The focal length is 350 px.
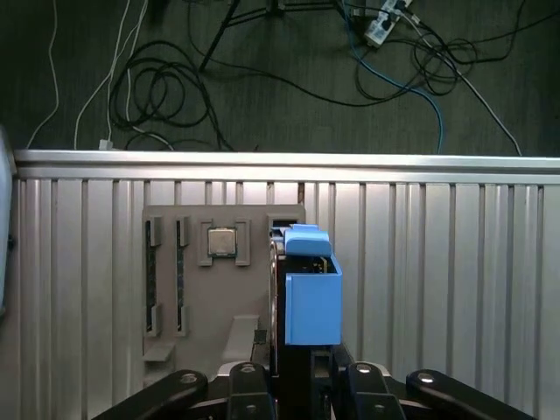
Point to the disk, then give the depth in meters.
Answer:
[312, 298], 0.114 meters

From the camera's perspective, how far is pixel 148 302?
41.8cm

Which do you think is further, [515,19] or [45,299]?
[515,19]

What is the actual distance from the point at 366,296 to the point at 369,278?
0.077 feet

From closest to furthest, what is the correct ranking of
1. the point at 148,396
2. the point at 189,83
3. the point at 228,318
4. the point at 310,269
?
the point at 148,396, the point at 310,269, the point at 228,318, the point at 189,83

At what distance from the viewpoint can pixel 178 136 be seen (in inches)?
50.68

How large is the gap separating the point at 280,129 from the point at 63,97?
0.825 metres

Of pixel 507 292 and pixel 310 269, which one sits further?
pixel 507 292

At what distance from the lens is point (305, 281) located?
0.115 meters

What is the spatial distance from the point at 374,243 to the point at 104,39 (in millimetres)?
1340

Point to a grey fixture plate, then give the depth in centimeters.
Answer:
[220,298], 44.0 centimeters

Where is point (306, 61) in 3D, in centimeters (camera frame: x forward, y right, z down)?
(128.9, 9.9, -57.3)

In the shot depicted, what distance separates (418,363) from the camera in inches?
17.85

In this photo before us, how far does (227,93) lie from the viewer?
1286 mm

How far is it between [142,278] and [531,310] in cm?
50.6

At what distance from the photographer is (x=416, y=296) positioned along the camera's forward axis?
45.3cm

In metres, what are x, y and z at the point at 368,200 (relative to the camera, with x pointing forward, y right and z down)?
(0.451, 0.116, -0.018)

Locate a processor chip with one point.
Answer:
[220,242]

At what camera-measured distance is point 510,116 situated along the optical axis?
1303 mm

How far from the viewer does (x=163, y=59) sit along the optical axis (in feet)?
4.217
